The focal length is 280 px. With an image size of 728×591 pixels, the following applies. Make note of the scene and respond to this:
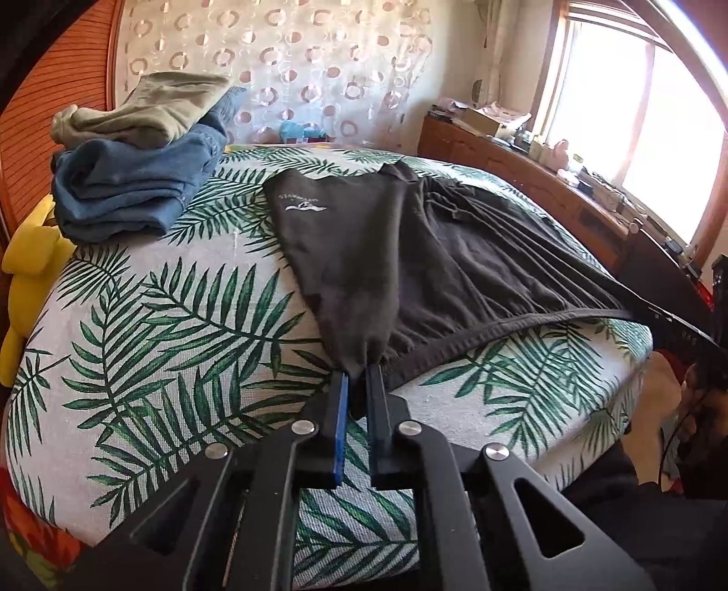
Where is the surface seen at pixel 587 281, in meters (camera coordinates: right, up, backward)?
(0.240, 0.026, -0.222)

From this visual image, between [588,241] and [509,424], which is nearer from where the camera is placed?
[509,424]

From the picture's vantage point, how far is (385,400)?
96 millimetres

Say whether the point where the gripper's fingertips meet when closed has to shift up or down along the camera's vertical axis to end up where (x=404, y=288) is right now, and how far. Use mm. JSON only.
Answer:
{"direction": "up", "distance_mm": 45}

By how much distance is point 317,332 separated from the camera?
0.145m

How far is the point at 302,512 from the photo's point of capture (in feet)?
0.271

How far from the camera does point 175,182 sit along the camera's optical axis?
161mm

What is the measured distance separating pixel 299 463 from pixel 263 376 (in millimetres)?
62

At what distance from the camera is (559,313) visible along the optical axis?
0.184 meters

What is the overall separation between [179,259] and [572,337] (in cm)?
30.1

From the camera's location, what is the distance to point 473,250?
0.220 m

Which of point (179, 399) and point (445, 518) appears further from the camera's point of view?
point (179, 399)

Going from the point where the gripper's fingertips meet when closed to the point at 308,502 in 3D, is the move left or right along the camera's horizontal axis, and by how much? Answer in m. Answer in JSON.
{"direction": "left", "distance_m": 0.018}

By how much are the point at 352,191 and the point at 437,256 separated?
117 mm

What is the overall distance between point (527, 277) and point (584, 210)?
1196 millimetres

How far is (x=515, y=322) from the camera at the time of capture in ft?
0.546

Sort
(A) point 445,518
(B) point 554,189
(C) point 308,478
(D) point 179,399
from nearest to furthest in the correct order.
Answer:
(A) point 445,518 < (C) point 308,478 < (D) point 179,399 < (B) point 554,189

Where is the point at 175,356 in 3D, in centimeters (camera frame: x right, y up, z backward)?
(-9.0, -2.5, -11.7)

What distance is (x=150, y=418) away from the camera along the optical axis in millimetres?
92

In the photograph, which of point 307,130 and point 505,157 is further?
point 307,130

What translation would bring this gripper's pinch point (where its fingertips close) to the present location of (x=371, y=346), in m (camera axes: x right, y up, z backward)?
(0.007, 0.016, -0.002)

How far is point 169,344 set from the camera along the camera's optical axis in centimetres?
12.1

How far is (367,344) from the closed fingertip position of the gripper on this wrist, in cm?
1.8

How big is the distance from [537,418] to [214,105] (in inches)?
14.67

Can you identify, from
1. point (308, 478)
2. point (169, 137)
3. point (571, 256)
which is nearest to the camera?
point (308, 478)

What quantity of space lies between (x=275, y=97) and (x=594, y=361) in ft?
6.573

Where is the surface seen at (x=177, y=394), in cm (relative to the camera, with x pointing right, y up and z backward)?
(-8.2, -4.0, -10.4)
